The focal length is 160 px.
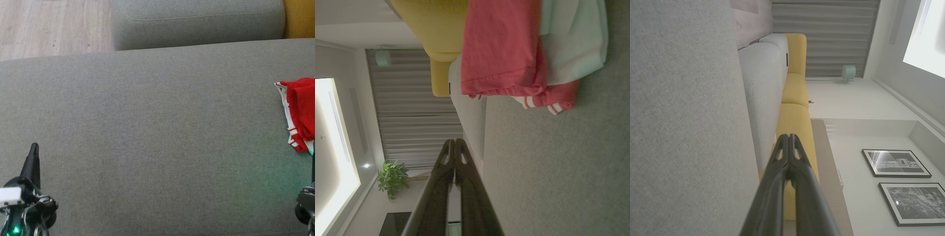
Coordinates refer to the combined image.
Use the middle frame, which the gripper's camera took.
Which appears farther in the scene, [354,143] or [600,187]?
[354,143]

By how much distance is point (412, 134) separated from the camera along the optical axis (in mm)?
4013

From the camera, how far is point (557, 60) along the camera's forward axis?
14.3cm

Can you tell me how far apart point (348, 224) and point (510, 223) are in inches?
142.83

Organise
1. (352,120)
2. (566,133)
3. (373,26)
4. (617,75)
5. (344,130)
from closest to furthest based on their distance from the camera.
(617,75) → (566,133) → (373,26) → (344,130) → (352,120)

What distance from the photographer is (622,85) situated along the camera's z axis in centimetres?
11.4

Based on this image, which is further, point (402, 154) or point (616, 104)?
point (402, 154)

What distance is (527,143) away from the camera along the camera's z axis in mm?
213

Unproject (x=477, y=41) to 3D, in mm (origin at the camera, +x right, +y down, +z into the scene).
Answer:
(5, -86, 191)

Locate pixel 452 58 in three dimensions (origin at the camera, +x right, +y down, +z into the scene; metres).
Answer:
(-0.236, -0.680, 1.870)

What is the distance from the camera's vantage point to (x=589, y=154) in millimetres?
134

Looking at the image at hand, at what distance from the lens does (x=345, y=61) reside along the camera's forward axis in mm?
2977

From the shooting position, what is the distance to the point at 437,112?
13.065 ft

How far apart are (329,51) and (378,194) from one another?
3006 mm

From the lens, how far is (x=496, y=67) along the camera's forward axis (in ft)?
0.604

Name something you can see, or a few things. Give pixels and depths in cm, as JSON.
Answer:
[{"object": "garment", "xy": [502, 48], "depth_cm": 17.1}, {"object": "plant", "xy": [392, 179], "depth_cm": 328.6}]

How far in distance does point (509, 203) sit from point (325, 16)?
2270 millimetres

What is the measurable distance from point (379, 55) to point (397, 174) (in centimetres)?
252.6
